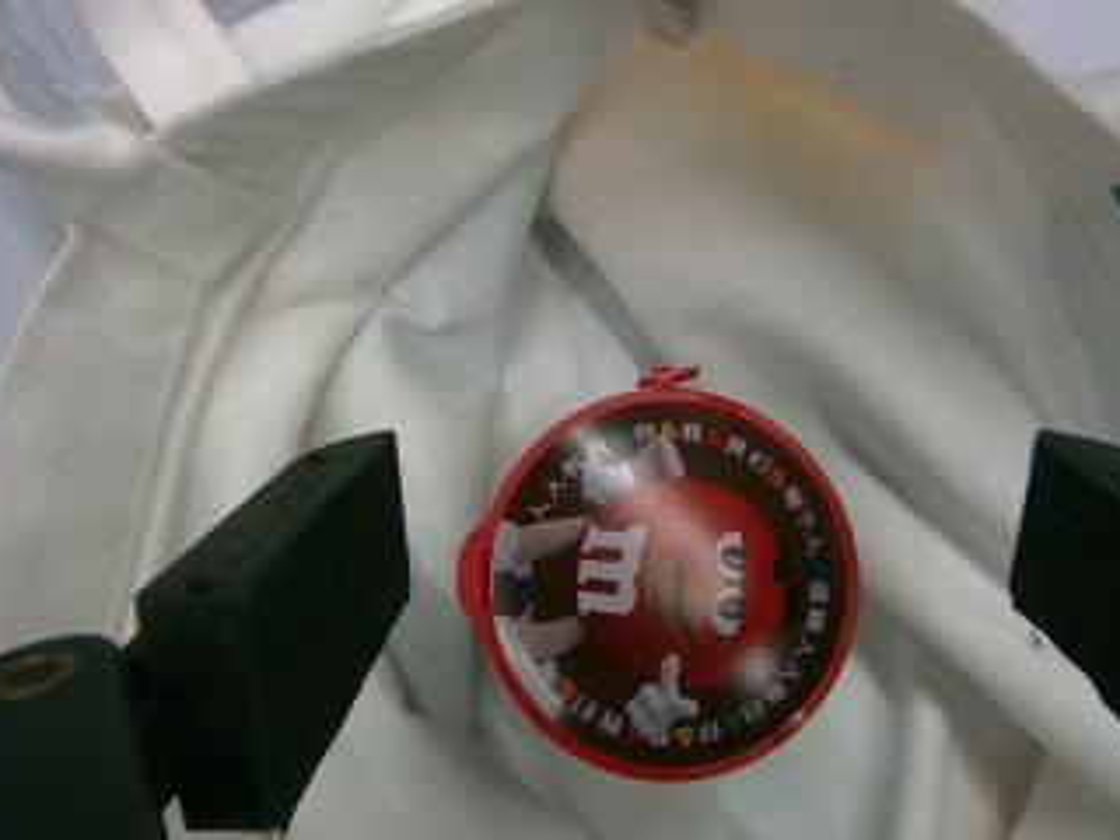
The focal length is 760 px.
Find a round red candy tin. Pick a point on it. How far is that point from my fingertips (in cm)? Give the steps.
Where the fingertips would meet: at (706, 463), depth ≈ 11.2 cm
Round red candy tin: at (659, 565), depth ≈ 12.3 cm
Forward = object depth - fingertip depth = 12.3 - 11.2 = 1.1 cm
Right of the fingertips ≈ -0.7 cm
Down from the fingertips ≈ 1.7 cm
Total distance = √(forward² + right² + down²) = √(1.1² + (-0.7)² + 1.7²) = 2.1 cm
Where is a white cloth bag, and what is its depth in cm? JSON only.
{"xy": [785, 197], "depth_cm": 17.1}
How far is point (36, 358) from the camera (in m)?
0.135
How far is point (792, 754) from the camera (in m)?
0.192
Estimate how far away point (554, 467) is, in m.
0.127
